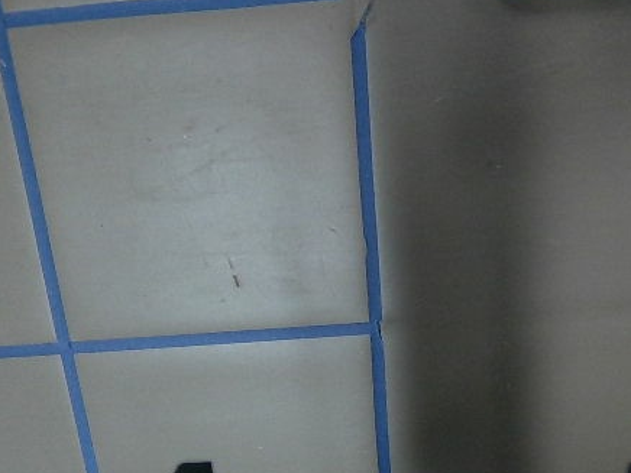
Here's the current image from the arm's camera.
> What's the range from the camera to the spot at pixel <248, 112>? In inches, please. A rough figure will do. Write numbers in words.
nineteen inches
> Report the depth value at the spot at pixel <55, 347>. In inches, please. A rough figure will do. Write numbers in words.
twenty-one inches
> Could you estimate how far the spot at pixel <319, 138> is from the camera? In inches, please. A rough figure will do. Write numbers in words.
nineteen inches
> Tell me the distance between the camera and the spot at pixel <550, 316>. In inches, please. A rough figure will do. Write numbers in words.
twenty inches
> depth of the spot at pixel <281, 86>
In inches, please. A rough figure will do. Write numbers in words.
nineteen inches
